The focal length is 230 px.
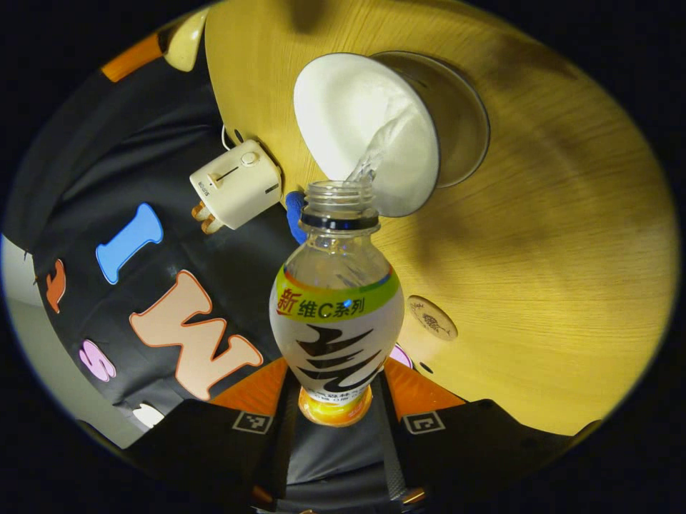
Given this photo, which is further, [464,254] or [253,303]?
[253,303]

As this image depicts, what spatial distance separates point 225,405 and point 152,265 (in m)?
0.66

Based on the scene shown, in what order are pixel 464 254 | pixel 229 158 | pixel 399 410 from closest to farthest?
pixel 399 410 → pixel 464 254 → pixel 229 158

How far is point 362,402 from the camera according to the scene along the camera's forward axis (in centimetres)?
11.8

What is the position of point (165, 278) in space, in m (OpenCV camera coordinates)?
(-0.503, 0.064, 0.503)

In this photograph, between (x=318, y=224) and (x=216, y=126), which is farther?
(x=216, y=126)

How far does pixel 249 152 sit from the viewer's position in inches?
14.28

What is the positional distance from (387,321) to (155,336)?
0.71 m

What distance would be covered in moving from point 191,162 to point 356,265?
29.41 inches

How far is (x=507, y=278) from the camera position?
143 millimetres

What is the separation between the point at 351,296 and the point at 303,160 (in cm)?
30.0

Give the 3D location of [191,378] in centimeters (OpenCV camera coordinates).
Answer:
(-44.2, 40.1, 46.9)

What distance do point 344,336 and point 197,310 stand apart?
1.996 ft

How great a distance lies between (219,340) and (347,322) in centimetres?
60.8

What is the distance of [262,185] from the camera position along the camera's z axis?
390mm

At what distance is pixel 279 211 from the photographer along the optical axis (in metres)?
0.62

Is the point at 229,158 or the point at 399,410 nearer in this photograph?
the point at 399,410

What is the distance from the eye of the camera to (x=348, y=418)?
0.12m

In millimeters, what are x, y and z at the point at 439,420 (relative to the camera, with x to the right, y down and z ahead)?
(37, 68, 58)

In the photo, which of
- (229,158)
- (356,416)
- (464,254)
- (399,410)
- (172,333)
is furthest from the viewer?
(172,333)

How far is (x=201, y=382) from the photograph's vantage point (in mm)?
477

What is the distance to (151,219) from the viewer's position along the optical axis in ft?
1.66

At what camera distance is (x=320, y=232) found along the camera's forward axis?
8.3cm
